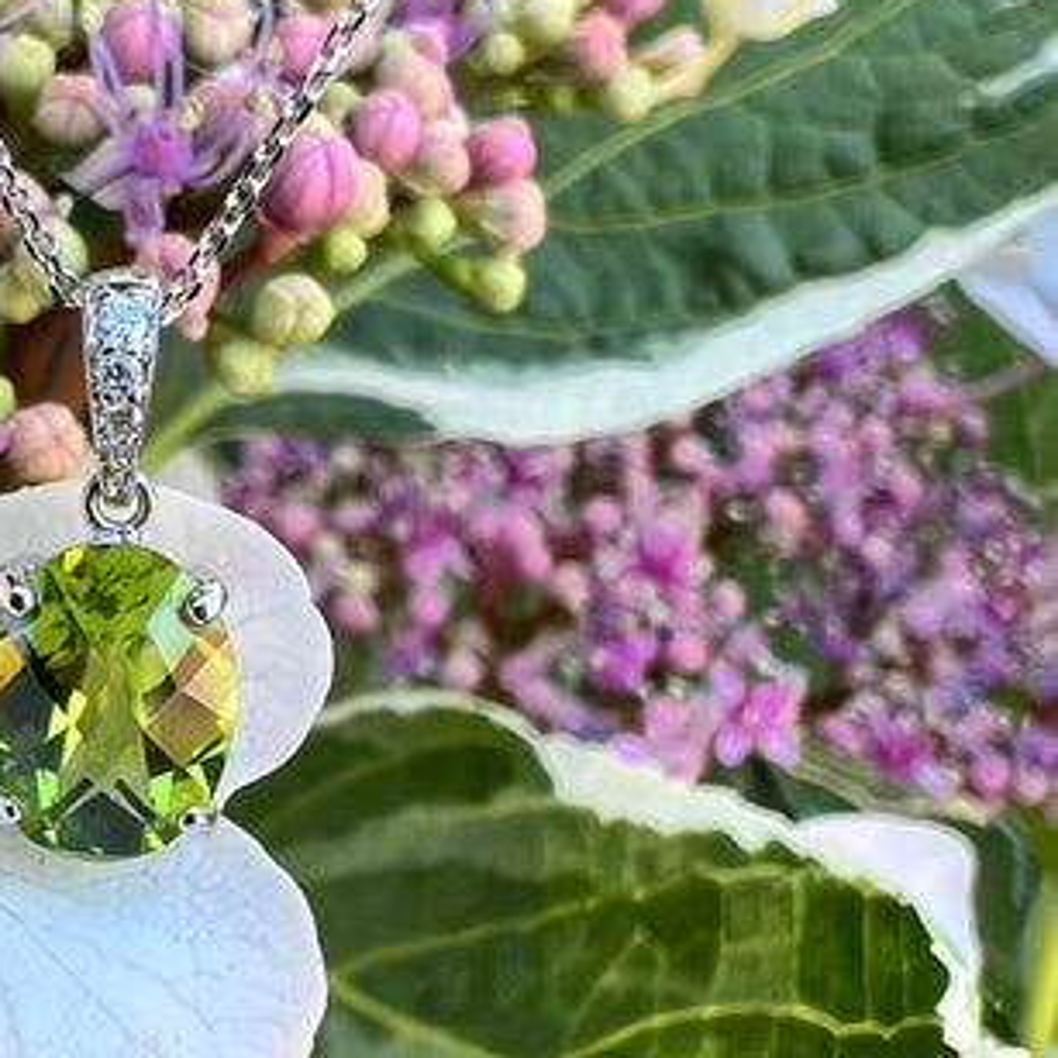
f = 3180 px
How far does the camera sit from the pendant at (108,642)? 101 mm
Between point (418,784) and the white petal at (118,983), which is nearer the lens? the white petal at (118,983)
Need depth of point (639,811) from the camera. 117 mm
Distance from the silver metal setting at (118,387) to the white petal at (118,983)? 20 mm
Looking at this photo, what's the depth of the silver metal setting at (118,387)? 106 mm
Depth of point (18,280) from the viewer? 108 mm
